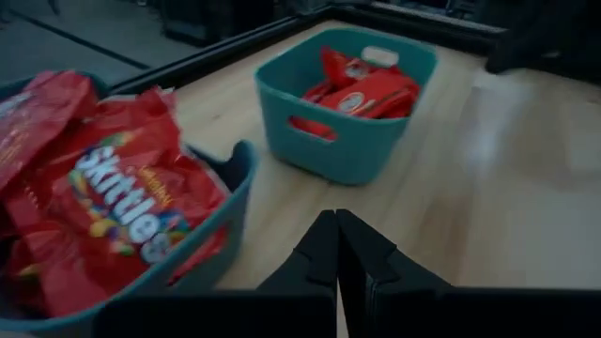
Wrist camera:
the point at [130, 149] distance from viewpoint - 13 centimetres
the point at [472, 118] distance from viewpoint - 30 centimetres
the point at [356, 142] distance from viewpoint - 18 centimetres
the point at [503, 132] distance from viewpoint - 29 centimetres
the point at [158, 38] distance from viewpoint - 259 centimetres
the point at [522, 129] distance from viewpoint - 29 centimetres
